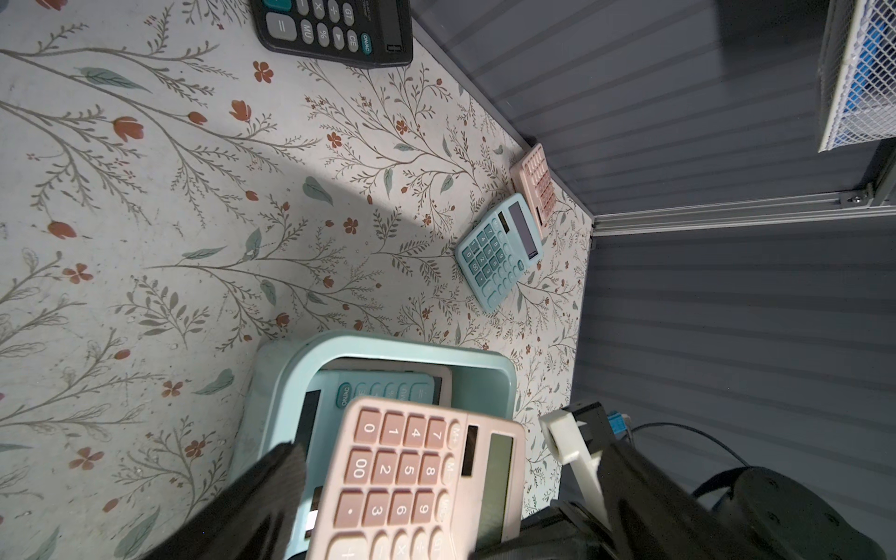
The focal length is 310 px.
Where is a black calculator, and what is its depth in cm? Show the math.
Pixel: (350, 31)
Edges: (258, 34), (412, 34)
Apparent size = 412 - 258 = 154 px
True size ≈ 14.5 cm
Depth = focal length × true size / apparent size = 310 × 14.5 / 154 = 29.2 cm
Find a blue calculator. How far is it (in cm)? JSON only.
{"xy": [499, 249], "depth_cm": 47.8}
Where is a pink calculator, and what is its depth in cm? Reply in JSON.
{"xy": [530, 173], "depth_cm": 52.3}
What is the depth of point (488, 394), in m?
0.305
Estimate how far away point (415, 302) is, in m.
0.396
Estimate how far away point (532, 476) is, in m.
0.601
